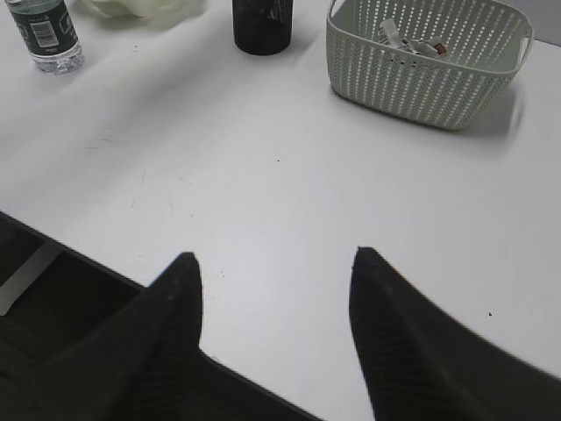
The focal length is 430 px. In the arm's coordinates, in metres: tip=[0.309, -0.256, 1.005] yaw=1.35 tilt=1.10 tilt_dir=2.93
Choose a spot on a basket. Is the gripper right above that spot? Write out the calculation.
Basket: pixel (420, 67)
Spot straight below the gripper: below the image
Offset right in the image ≈ 0.143 m
Offset up in the image ≈ 0.304 m
Image right, in the arm's axes = (cos(yaw), sin(yaw)) = (cos(1.35), sin(1.35)) = (0.219, 0.976)
Image up, in the arm's axes = (-sin(yaw), cos(yaw)) = (-0.976, 0.219)
Move = offset right * image right + offset up * image up = 0.143 * (0.219, 0.976) + 0.304 * (-0.976, 0.219) = (-0.265, 0.206) m
Target = tip + move = (0.309, -0.256) + (-0.265, 0.206) = (0.044, -0.050) m
Length of the move = sqrt((-0.265)^2 + 0.206^2) = 0.336 m
Lined up (within 0.02 m)? 0.336 >= 0.02, so no
